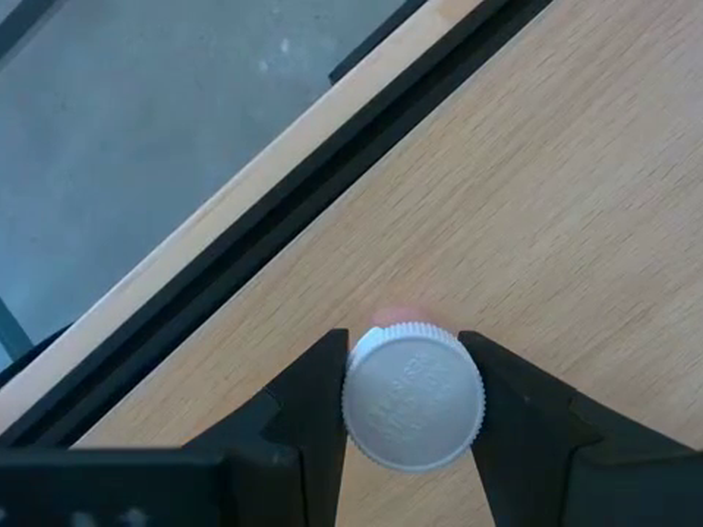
(1) When you look at this picture and think about how far things are from the camera, which would you say is nearer, the orange bottle at column 412, row 398 or the spot at column 164, row 400?
Solution: The orange bottle at column 412, row 398.
(2) Guess how far the spot at column 16, row 397 is from the lens.
Solution: 8.4 in.
(3) Between the spot at column 274, row 110 and the spot at column 665, row 98, which is at greater depth?
Solution: The spot at column 274, row 110.
(4) Figure out whether the spot at column 552, row 464 or the spot at column 583, row 53 is nearer the camera.
Solution: The spot at column 552, row 464.
(5) How far off is the spot at column 643, row 438 from whoever took this picture?
Solution: 2.3 in.
